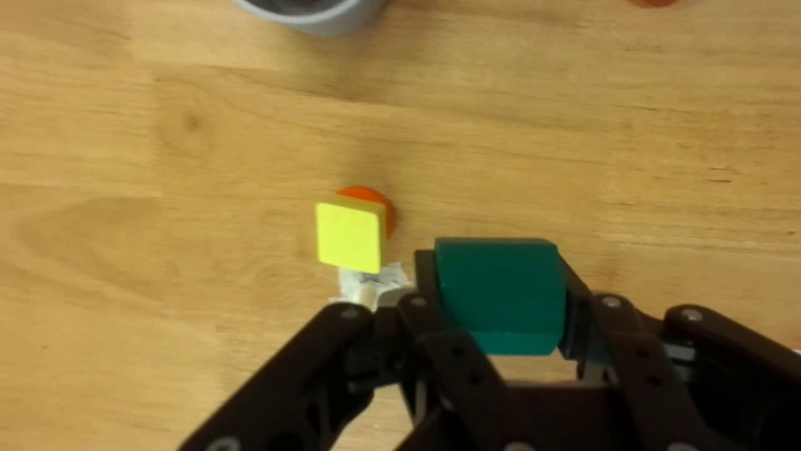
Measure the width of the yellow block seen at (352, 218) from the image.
Around 3.2 cm, I'd say.
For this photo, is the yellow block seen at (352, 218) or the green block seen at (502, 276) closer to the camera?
The green block.
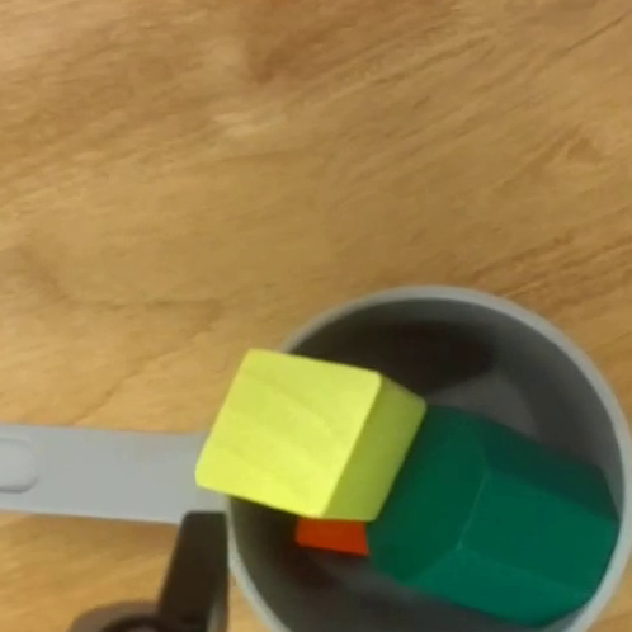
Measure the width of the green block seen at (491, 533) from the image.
Around 4.6 cm, I'd say.
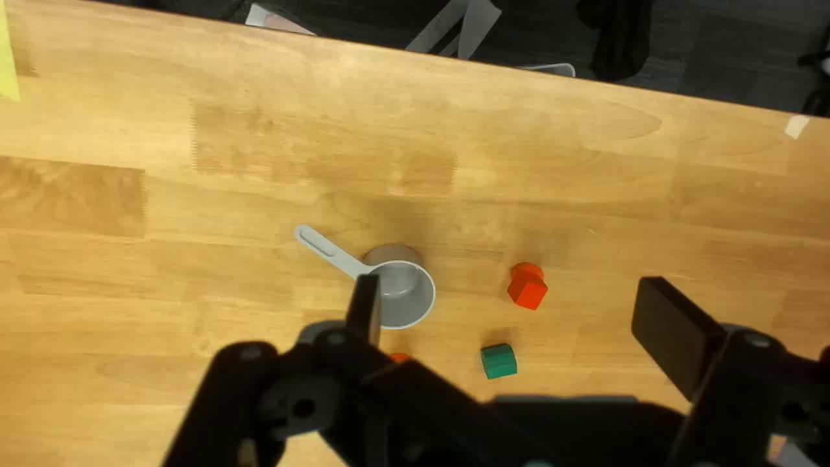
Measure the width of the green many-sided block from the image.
Around 4.1 cm, I'd say.
